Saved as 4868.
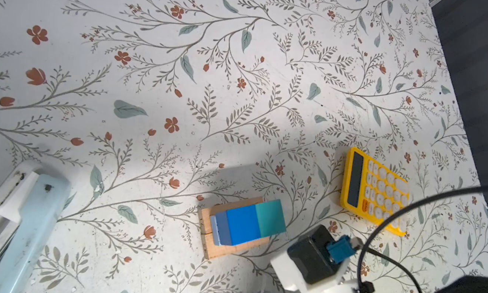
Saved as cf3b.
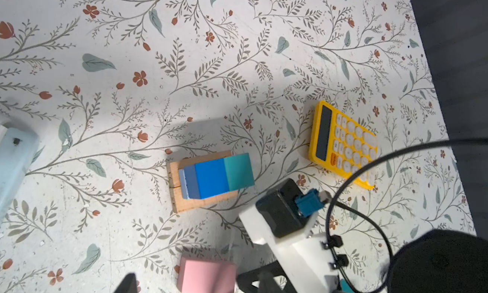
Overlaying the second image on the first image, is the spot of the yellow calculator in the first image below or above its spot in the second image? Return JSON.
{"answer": "below"}

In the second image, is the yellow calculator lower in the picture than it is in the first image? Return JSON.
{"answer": "no"}

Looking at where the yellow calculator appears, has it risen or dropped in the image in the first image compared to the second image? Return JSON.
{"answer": "dropped"}

